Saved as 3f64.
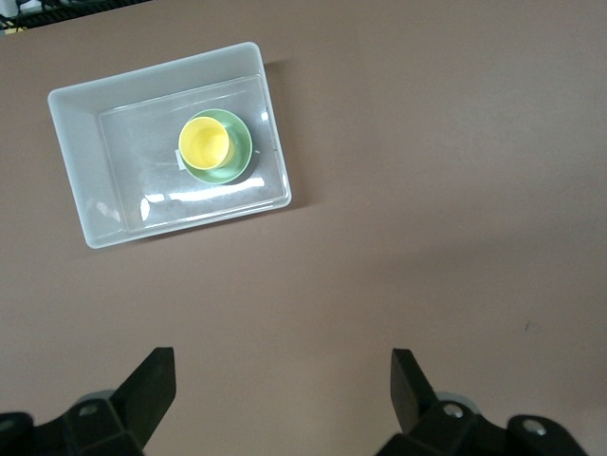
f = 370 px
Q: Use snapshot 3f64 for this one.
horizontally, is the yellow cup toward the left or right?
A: left
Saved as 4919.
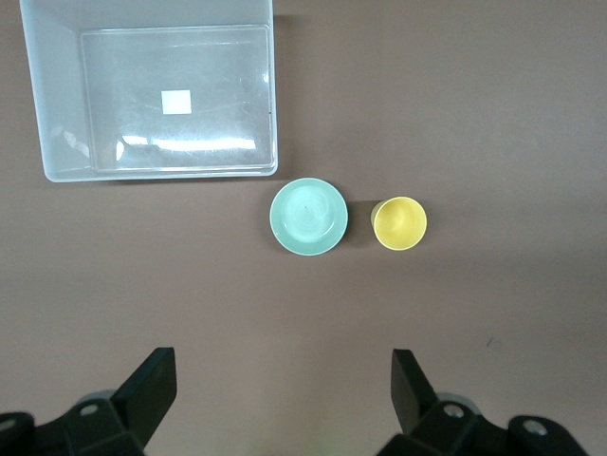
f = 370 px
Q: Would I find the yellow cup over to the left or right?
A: right
